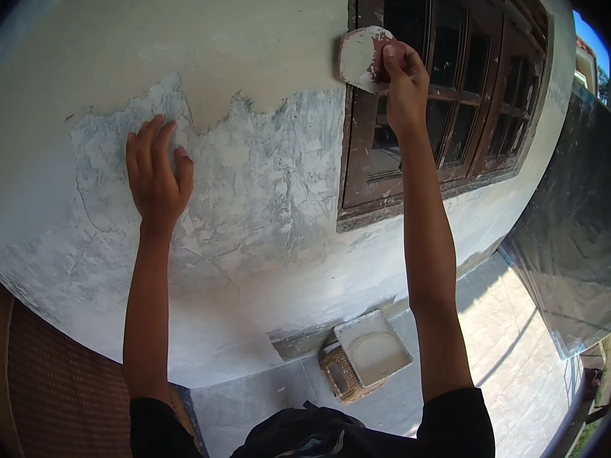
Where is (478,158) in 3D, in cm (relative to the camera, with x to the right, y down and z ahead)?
(59.0, -24.0, 60.8)

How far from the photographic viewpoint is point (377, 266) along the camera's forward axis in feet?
2.417

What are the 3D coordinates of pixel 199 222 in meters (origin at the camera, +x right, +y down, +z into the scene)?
(-0.175, -0.012, 0.358)

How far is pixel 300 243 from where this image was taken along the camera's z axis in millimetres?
492

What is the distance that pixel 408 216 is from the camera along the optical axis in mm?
306

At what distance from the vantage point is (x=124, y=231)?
0.985 feet

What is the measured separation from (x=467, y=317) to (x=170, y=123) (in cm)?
209.1

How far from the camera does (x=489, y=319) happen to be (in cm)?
139.0

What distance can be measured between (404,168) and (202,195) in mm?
297

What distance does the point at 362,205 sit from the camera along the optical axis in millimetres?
539

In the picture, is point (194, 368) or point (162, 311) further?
point (194, 368)

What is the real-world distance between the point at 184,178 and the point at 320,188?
0.230 m

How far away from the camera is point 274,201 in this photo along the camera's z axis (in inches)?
15.44

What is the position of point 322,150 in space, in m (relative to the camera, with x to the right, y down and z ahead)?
(0.027, -0.125, 0.358)

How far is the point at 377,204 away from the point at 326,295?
36.5cm

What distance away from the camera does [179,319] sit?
1.767 feet

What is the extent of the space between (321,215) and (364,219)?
14.2 centimetres

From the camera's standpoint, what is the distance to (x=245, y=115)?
272 millimetres

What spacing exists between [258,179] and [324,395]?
1.346 m
